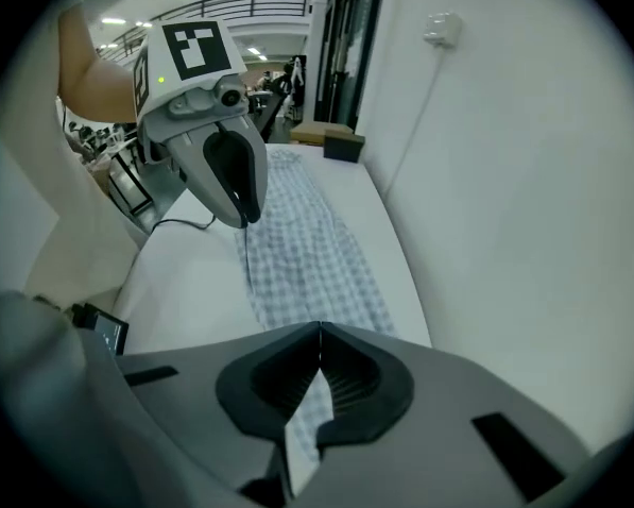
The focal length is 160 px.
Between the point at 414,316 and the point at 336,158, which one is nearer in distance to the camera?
the point at 414,316

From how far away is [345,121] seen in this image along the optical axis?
1.365m

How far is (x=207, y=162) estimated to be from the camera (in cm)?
11.5

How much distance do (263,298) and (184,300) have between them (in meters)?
0.143

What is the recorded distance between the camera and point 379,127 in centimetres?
48.2

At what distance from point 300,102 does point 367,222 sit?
4.075 meters

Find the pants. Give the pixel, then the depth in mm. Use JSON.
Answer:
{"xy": [306, 244], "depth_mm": 317}

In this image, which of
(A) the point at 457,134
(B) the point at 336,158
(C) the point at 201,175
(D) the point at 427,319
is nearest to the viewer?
(C) the point at 201,175

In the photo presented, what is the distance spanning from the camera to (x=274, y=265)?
0.273 m

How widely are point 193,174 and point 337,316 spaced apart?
0.251 m

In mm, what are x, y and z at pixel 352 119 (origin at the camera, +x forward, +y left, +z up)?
(1251, -335, 1311)

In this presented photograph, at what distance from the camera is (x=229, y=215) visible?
136mm

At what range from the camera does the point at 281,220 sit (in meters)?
0.344

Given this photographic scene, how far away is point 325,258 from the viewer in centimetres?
30.5

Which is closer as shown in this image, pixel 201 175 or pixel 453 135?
pixel 201 175

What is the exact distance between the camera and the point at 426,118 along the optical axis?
0.918 feet

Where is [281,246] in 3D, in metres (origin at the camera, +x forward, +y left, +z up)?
(0.301, 0.067, 0.015)

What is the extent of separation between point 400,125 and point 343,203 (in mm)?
322
